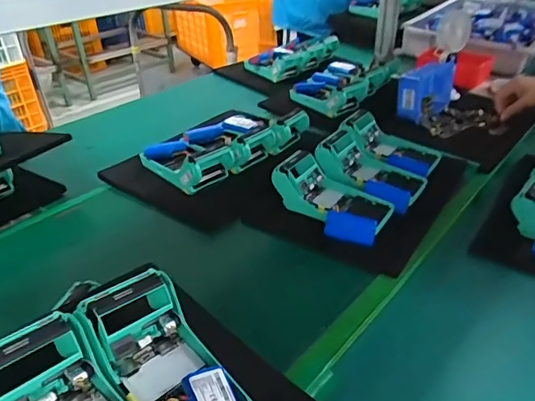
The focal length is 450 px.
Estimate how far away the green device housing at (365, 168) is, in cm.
70.4
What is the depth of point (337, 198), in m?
0.61
